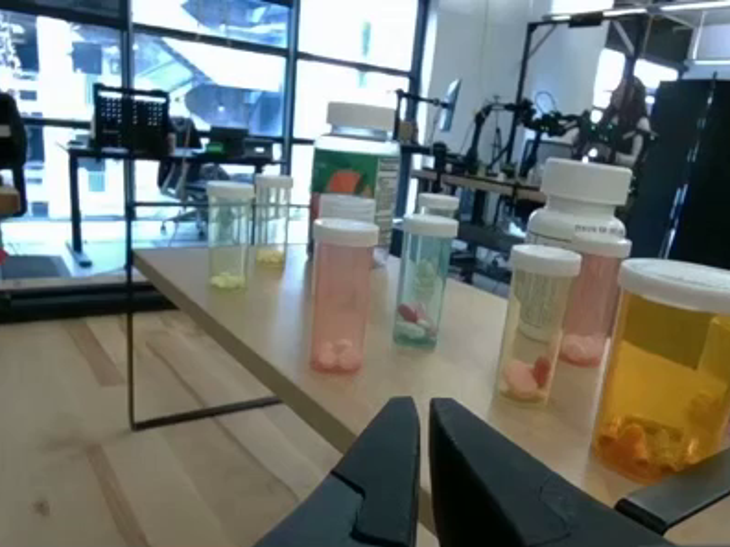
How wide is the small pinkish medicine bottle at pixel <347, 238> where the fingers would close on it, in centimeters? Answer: roughly 2.2 centimeters
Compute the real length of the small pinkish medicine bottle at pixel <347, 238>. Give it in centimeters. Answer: roughly 6.2 centimeters
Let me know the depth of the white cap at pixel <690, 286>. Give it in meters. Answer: roughly 0.168 meters
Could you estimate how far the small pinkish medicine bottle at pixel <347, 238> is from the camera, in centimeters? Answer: roughly 22.9 centimeters
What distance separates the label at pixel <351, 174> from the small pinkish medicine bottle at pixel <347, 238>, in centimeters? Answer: roughly 19.7 centimeters
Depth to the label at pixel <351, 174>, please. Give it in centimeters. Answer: roughly 41.2 centimeters
